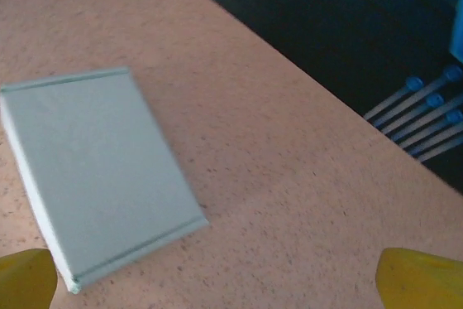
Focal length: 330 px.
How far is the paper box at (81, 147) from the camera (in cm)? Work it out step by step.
Physical size ≈ 15.3 cm
Edge pixels: (45, 77), (138, 257)
Size in the image = sqrt((138 - 45)^2 + (257 - 77)^2) = 203 px
Depth = focal length * physical size / size in the image = 330 * 15.3 / 203 = 24.9 cm
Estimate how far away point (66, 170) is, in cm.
22.2
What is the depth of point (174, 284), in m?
0.258
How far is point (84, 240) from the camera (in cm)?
20.5
